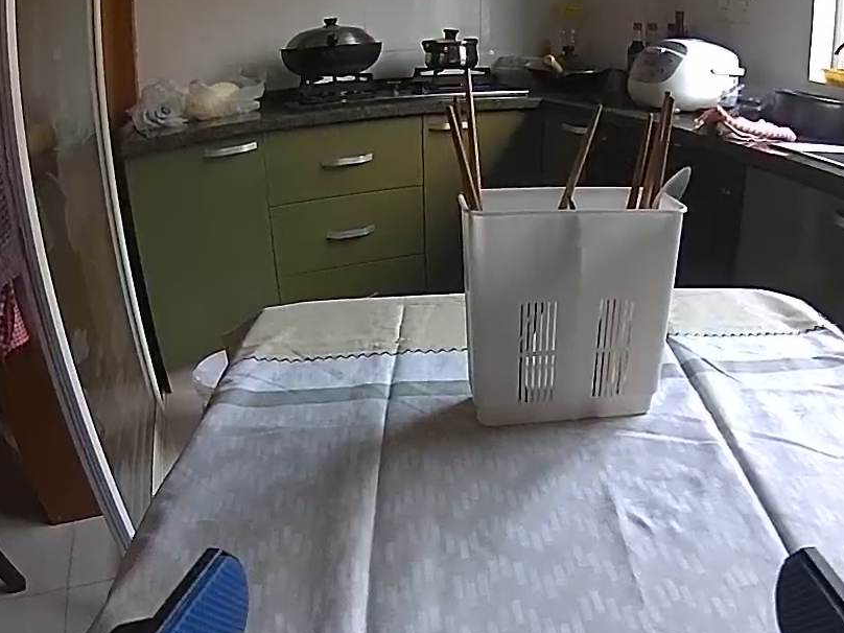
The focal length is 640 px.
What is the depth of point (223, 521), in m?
0.362
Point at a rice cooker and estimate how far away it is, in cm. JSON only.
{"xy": [699, 73], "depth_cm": 156.9}
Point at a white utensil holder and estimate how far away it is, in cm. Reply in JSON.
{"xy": [565, 295], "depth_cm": 41.3}
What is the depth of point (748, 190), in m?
1.232
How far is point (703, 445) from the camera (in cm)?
43.9
